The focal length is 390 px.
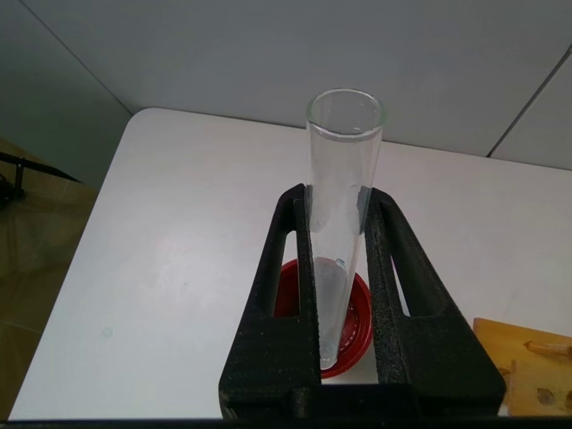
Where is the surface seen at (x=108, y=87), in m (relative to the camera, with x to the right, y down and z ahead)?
(-0.199, -0.142, 0.438)

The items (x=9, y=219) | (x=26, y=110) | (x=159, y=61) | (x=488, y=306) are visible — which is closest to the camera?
(x=488, y=306)

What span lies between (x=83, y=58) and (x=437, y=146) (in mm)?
363

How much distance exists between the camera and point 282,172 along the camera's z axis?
39.9cm

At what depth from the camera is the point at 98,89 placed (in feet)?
1.473

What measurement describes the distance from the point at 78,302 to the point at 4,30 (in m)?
0.273

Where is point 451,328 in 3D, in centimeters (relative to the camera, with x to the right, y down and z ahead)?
(3.4, 2.3, 7.6)

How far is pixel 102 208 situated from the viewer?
418mm

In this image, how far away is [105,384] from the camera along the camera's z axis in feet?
1.184

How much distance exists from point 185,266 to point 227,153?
4.97 inches

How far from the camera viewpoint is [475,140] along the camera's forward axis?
346 millimetres

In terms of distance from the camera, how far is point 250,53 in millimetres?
311

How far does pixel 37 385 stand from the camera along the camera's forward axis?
1.214 ft

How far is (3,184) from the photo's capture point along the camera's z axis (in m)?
1.340

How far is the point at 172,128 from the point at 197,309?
203 mm

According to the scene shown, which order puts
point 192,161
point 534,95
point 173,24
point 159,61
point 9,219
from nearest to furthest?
point 534,95
point 173,24
point 159,61
point 192,161
point 9,219

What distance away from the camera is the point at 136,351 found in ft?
1.199

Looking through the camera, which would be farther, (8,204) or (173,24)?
(8,204)

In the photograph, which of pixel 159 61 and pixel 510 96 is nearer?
pixel 510 96

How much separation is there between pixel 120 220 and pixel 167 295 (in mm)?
99

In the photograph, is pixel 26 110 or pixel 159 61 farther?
pixel 26 110

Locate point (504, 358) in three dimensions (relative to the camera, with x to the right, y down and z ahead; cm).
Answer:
(17.6, 11.6, 30.0)

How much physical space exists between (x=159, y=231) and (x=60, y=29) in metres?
0.203
